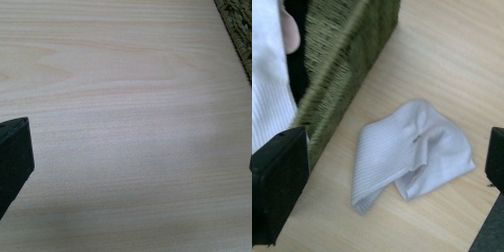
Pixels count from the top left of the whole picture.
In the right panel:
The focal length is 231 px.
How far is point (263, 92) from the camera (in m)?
0.212
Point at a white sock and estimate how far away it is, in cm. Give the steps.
Pixel: (410, 152)
Edge pixels: (352, 181), (457, 127)
Size in pixels = sqrt((457 - 352)**2 + (181 - 127)**2) = 118 px
Actual size ~ 12.2 cm
Distance from the camera = focal length * actual size / size in pixels = 231 * 12.2 / 118 = 23.9 cm
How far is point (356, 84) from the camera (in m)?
0.222
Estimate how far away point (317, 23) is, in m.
0.253
